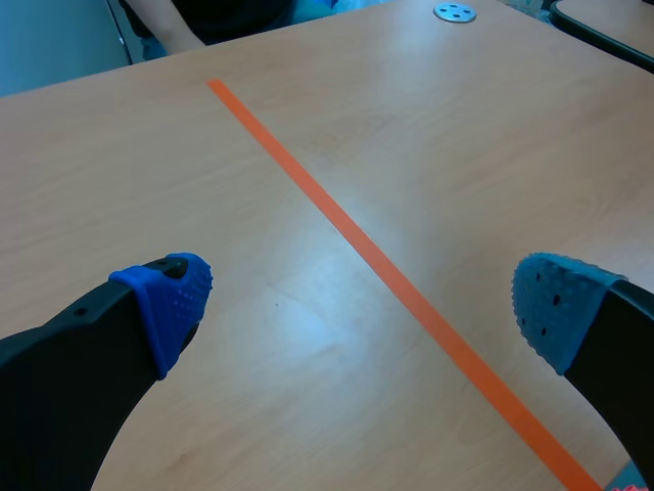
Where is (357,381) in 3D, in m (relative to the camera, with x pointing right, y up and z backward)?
(0.020, -0.096, -0.303)

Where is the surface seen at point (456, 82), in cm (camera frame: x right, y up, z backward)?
(17.7, 24.2, -56.4)

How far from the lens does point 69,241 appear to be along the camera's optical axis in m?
0.37

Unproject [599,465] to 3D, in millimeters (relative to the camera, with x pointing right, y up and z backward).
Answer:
(184, -146, -273)

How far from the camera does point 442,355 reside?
1.042ft

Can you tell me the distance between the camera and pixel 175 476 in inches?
10.25

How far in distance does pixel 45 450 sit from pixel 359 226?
13.52 inches

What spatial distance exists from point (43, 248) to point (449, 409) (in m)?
0.38

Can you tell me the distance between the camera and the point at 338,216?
402 mm

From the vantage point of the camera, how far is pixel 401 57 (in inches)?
23.52

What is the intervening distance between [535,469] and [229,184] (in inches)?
14.25

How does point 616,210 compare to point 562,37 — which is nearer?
point 616,210

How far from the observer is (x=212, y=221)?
39.0 cm

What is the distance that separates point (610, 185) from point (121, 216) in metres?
0.53

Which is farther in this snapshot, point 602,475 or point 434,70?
point 434,70

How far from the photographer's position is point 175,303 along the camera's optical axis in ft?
0.31

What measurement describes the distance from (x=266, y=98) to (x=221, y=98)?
0.06 metres

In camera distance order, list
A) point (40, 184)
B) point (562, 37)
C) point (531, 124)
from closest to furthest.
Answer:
point (40, 184) < point (531, 124) < point (562, 37)

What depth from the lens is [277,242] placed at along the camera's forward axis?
14.87 inches

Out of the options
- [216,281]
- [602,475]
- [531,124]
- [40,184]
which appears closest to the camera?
[602,475]

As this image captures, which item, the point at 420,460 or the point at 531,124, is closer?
the point at 420,460

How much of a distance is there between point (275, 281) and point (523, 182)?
0.30m

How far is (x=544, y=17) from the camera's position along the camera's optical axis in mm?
772
